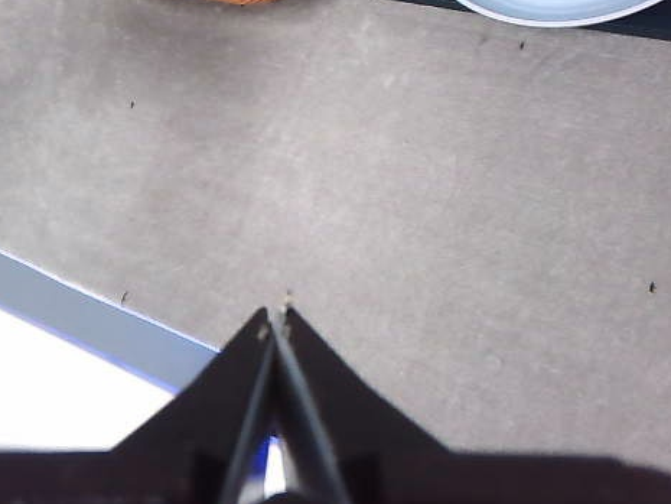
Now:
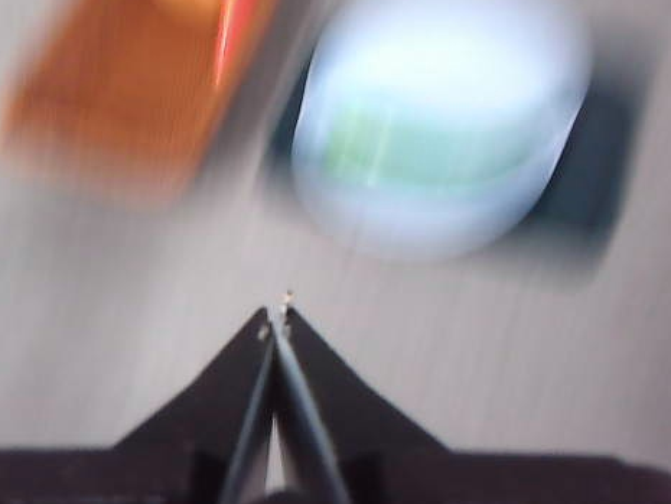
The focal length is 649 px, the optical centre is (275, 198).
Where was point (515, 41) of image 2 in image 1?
out of view
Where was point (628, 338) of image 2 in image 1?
out of view
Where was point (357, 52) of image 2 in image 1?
out of view
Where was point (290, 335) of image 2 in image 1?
on the gripper
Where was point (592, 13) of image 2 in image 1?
out of view
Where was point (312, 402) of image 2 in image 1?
on the gripper
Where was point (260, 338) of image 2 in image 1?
on the gripper
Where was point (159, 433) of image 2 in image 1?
on the gripper
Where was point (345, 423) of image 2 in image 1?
on the gripper
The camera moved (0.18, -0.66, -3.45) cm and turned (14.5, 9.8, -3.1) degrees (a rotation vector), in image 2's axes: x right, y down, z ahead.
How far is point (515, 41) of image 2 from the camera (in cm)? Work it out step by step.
Same point in image 1: out of view, so can't triangulate
Estimated depth ≈ 53.4 cm
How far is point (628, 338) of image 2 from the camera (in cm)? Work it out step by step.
Same point in image 1: out of view, so can't triangulate
Estimated depth ≈ 41.0 cm
